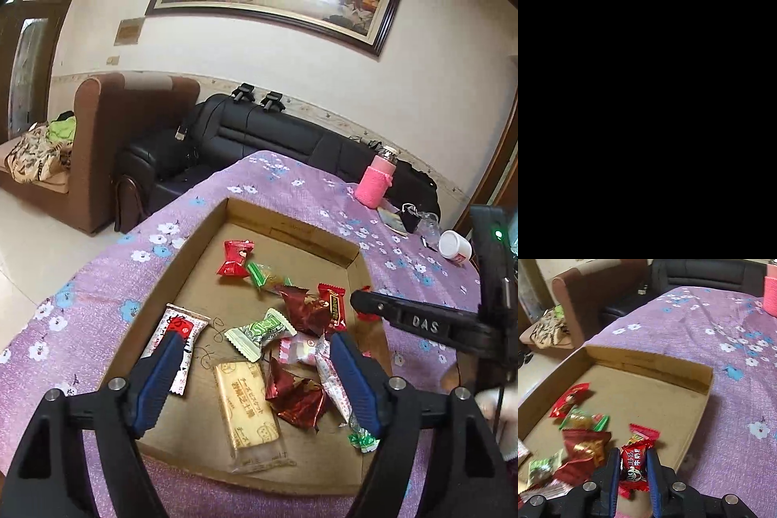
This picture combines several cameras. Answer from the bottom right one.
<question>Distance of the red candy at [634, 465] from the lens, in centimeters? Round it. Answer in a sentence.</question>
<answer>I'd say 11 centimetres.</answer>
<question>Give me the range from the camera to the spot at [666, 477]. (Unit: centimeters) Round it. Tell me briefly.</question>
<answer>9 centimetres, roughly.</answer>
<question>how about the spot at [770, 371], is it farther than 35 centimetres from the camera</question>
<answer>no</answer>
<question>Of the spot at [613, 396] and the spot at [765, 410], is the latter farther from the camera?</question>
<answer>no</answer>
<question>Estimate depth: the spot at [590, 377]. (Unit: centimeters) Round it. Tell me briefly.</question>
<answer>26 centimetres, roughly.</answer>
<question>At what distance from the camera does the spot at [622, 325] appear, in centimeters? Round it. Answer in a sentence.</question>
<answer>I'd estimate 36 centimetres.</answer>
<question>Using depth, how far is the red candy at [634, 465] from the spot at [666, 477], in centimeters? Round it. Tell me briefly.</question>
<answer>Looks like 3 centimetres.</answer>
